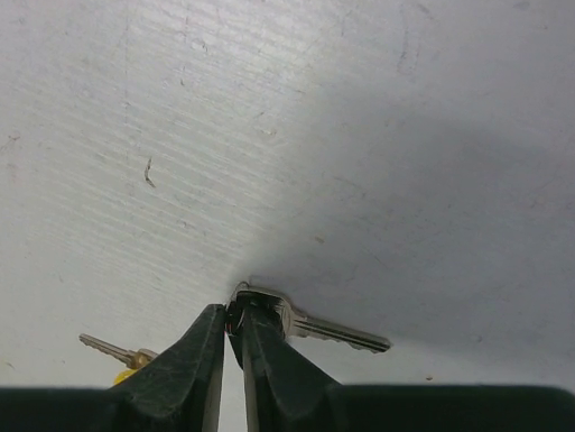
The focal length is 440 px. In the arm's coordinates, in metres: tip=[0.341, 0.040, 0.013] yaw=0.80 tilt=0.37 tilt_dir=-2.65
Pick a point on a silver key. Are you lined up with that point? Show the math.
Silver key: at (297, 325)
Spot straight below the gripper: (236, 307)
Gap right in the image ≈ 0.021 m
Gap up in the image ≈ -0.005 m
Image right, in the arm's axes = (cos(yaw), sin(yaw)) = (cos(0.80), sin(0.80)) = (0.697, 0.717)
Image up, in the arm's axes = (-sin(yaw), cos(yaw)) = (-0.717, 0.697)
Move = gap right * image right + gap up * image up = 0.021 * (0.697, 0.717) + (-0.005) * (-0.717, 0.697) = (0.018, 0.012) m
Target = tip + move = (0.341, 0.040) + (0.018, 0.012) = (0.359, 0.052) m
Length of the move = sqrt(0.018^2 + 0.012^2) = 0.022 m
Lined up (within 0.02 m)? 0.022 >= 0.02, so no
